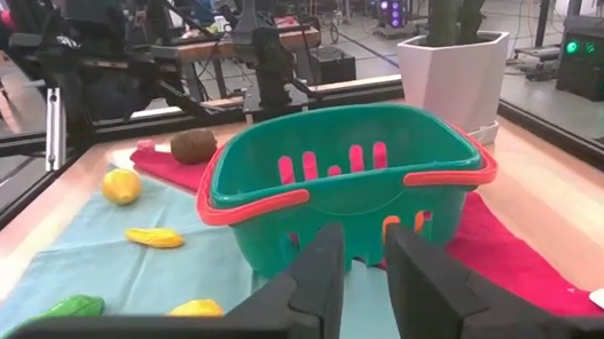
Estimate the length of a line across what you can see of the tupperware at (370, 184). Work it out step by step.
True size ≈ 22.8 cm
Opposite edges: (197, 205), (494, 170)
Size in pixels = √((494 − 197)² + (205 − 170)²) = 299 px
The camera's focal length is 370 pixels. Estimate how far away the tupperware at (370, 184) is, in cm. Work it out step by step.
Depth = focal length × true size / size in pixels = 370 × 22.8 / 299 = 28.2 cm
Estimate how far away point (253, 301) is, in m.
0.060
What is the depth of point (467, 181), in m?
0.273
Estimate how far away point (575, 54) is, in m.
2.786
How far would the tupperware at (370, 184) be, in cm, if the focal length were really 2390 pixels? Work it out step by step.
Depth = focal length × true size / size in pixels = 2390 × 22.8 / 299 = 182.2 cm
